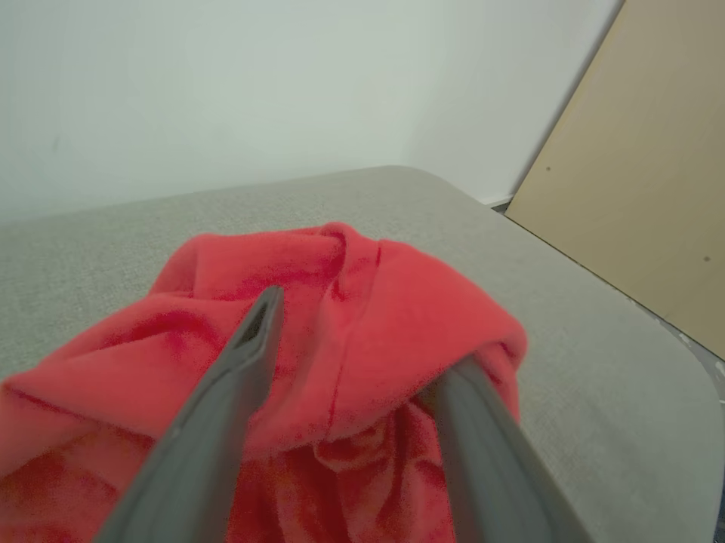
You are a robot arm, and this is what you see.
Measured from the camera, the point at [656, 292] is 104.9 cm away.
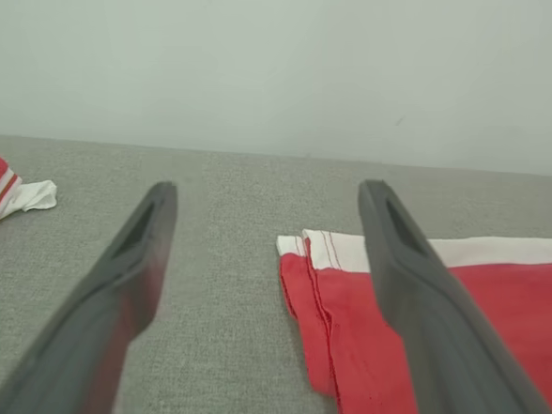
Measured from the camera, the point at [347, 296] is 26.2 cm away.
